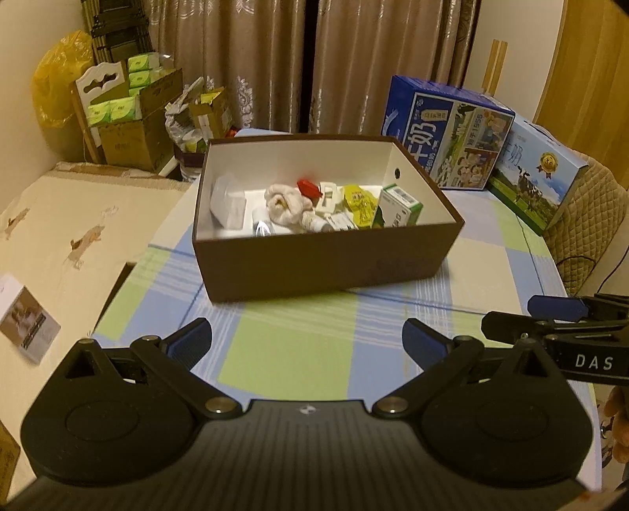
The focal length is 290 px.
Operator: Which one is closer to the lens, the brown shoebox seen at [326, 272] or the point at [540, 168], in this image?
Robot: The brown shoebox seen at [326, 272]
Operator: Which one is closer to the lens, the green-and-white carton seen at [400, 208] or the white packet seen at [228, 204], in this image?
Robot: The green-and-white carton
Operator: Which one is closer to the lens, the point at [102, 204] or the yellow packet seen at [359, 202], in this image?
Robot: The yellow packet seen at [359, 202]
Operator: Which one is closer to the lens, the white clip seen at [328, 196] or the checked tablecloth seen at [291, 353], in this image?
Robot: The checked tablecloth
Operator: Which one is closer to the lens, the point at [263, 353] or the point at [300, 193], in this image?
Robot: The point at [263, 353]
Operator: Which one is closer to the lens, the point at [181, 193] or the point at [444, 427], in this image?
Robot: The point at [444, 427]
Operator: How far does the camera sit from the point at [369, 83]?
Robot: 133.7 cm
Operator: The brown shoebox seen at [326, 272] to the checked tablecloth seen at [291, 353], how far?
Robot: 11.1 cm
